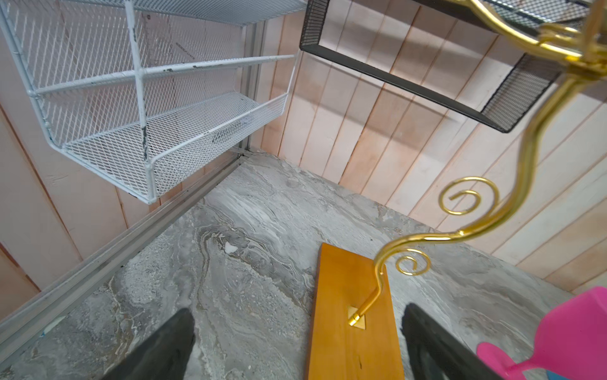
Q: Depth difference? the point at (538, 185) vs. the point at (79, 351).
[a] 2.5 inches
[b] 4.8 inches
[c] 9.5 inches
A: [c] 9.5 inches
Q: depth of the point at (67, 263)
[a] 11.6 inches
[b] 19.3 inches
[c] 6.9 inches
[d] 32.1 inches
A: [a] 11.6 inches
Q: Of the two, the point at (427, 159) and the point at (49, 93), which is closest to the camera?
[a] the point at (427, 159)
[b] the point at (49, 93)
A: [b] the point at (49, 93)
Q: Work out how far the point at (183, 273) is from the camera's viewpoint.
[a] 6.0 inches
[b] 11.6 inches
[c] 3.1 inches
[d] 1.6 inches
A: [b] 11.6 inches
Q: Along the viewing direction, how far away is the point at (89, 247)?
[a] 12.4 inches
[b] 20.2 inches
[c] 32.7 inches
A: [a] 12.4 inches
